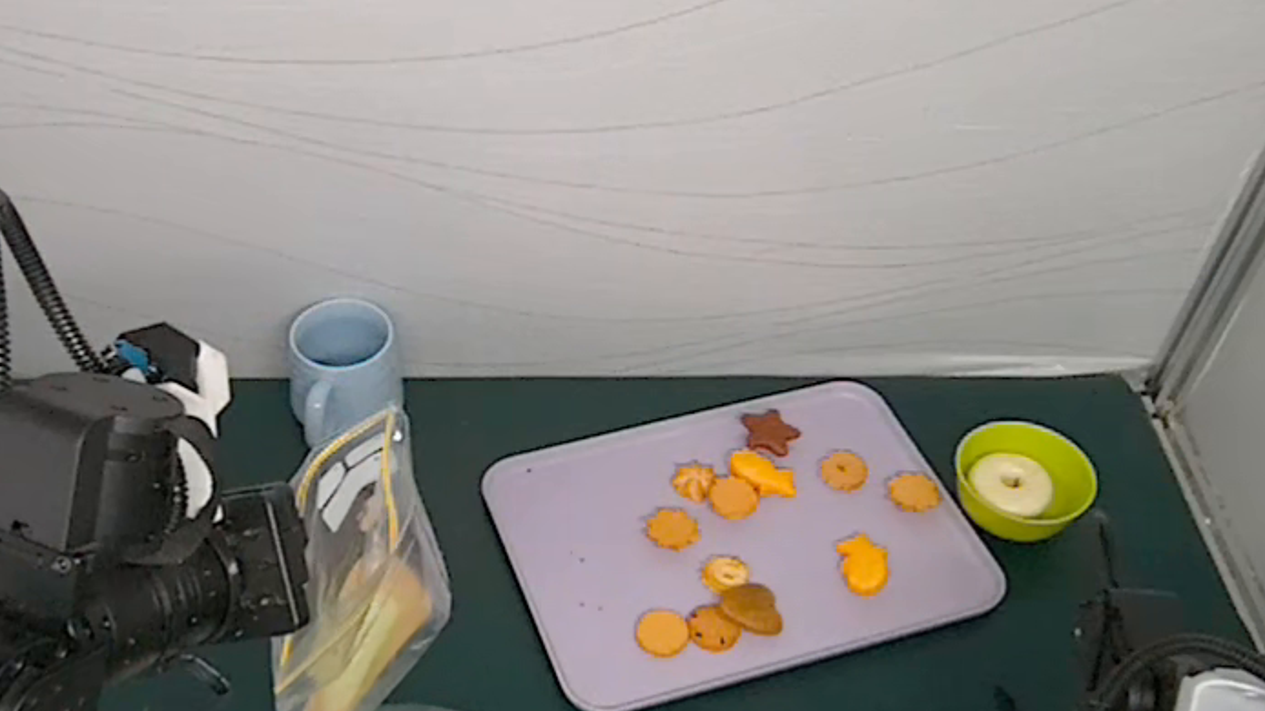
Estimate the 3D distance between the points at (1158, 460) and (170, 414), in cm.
100.1
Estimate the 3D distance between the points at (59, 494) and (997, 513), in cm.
86.3
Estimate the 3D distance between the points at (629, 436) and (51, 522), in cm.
71.7
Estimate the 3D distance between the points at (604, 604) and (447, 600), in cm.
23.1
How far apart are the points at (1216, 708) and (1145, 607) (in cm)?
13.3
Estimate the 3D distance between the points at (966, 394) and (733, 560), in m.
0.300
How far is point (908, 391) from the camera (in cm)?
123.6
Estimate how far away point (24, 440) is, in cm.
48.2
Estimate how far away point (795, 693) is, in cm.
102.1
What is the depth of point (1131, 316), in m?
1.212
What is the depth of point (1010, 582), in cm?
108.5
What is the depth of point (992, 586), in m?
1.091
